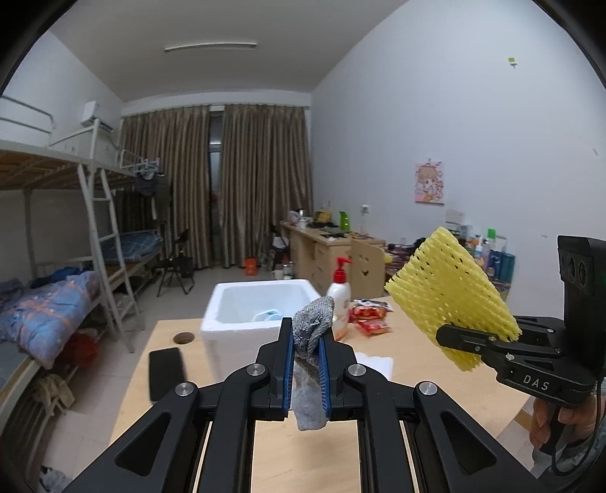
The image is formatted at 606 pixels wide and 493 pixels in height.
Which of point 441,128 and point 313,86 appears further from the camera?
point 313,86

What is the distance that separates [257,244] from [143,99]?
11.244ft

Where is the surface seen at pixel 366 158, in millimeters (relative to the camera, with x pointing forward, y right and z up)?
(2171, 630, 1083)

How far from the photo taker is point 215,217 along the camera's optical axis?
143.19 inches

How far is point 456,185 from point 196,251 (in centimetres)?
355.2

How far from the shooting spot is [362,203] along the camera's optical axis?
235.4 cm

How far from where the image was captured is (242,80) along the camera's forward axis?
2776 millimetres

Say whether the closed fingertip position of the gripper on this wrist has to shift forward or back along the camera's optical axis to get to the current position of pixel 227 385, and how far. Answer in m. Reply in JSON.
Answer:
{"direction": "back", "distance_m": 0.061}

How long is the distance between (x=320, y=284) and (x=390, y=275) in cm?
105.5

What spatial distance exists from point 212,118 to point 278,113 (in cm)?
113.1

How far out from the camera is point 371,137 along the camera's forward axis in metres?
2.021

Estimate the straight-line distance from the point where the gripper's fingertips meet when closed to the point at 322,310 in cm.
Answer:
2.3

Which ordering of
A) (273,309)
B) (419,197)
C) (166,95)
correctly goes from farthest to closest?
(166,95) → (419,197) → (273,309)

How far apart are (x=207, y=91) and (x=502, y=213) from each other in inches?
166.81

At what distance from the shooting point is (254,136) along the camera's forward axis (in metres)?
3.320

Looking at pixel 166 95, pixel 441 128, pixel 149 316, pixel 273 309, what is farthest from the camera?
pixel 166 95

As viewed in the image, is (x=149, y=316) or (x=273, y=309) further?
(x=149, y=316)

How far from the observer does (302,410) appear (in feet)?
0.432

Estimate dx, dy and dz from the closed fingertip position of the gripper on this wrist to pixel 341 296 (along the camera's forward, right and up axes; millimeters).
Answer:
(340, 74, -32)

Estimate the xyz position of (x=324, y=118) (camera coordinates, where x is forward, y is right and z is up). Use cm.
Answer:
(299.8, 29.4, 216.0)

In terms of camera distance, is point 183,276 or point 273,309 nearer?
point 273,309

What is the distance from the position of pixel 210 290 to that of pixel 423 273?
289.4 cm

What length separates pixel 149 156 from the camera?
9.319 feet

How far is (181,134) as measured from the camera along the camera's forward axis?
2.915 meters

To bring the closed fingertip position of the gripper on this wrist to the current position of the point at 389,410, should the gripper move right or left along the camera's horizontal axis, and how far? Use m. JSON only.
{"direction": "right", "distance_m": 0.027}

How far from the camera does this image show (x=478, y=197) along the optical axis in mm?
1060

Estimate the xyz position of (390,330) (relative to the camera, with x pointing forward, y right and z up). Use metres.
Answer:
(0.558, 0.221, -0.172)
